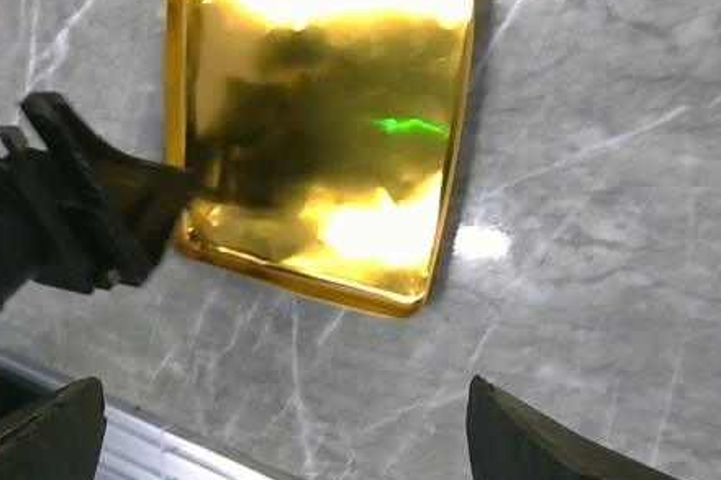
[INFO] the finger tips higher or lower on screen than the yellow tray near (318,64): lower
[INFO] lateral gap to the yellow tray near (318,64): right by 11 millimeters
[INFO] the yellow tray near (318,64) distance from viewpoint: 337 millimeters
